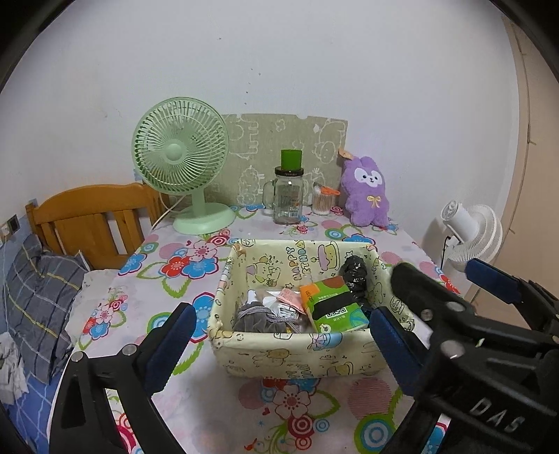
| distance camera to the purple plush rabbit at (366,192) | 21.2 inches |
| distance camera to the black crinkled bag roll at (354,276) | 10.1 inches |
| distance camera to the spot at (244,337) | 6.2 inches |
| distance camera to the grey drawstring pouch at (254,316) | 8.5 inches |
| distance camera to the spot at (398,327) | 3.3 inches |
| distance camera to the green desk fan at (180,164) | 14.5 inches |
